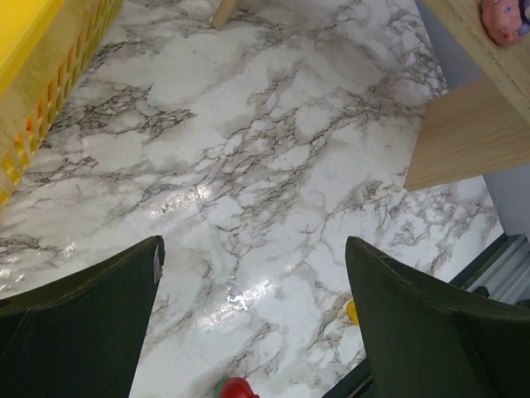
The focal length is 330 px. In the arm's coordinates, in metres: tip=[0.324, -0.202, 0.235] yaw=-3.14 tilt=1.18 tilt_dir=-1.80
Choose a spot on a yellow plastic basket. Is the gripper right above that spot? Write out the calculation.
Yellow plastic basket: at (41, 78)
Going straight down, the gripper lands at: (160, 266)
Offset right in the picture: about -0.104 m
Offset up in the picture: about 0.102 m
Picture right, in the arm's axes = (cos(yaw), sin(yaw)) = (cos(-3.14), sin(-3.14)) = (-1.000, -0.002)
Picture up, in the arm's axes = (-sin(yaw), cos(yaw)) = (0.002, -1.000)
Move = offset right * picture right + offset up * picture up = -0.104 * (-1.000, -0.002) + 0.102 * (0.002, -1.000) = (0.104, -0.102) m
Goal = tip + move = (0.324, -0.202) + (0.104, -0.102) = (0.428, -0.304) m
Distance to move = sqrt(0.104^2 + (-0.102)^2) = 0.146 m
Lined up (within 0.02 m)? 0.146 >= 0.02, so no
